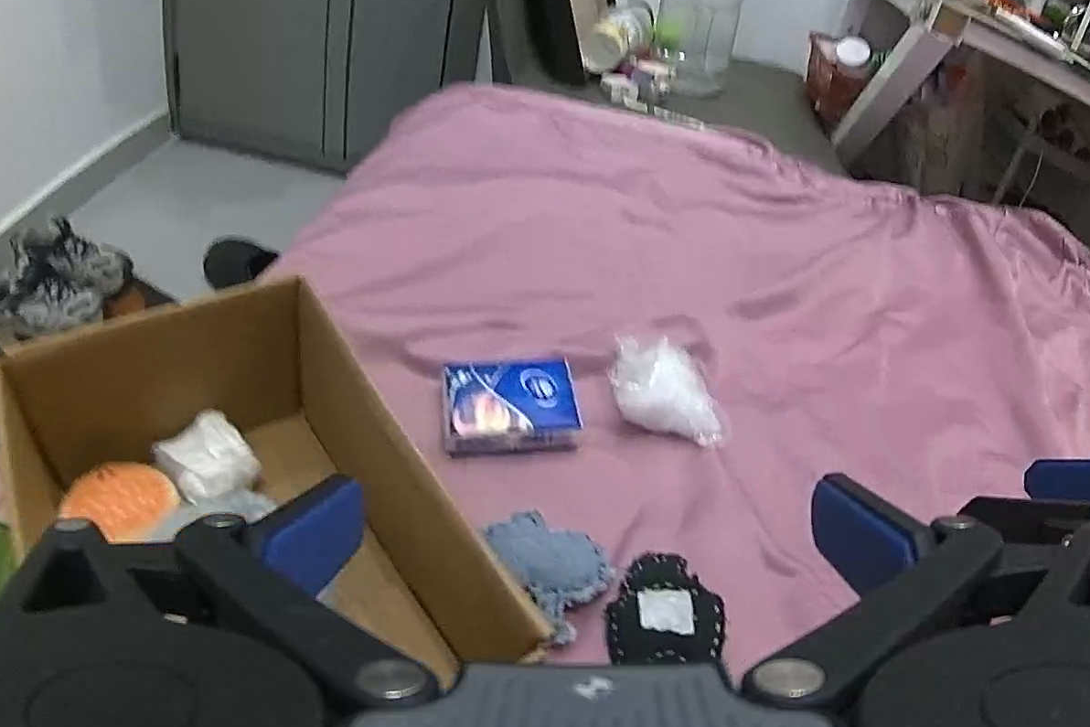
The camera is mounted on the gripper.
Input: From this photo, how wide is the blue tissue pack @ (498,403)? (Unit: cm)
Output: Around 7.3 centimeters.
Input: Given the pink cloth @ (900,341) and the cardboard box @ (82,400), return the one closer to the camera.
Output: The cardboard box.
Input: Quick check: how far is the blue tissue pack @ (498,403) from the pink cloth @ (900,341)? (Unit: cm)
Output: Around 32.5 centimeters.
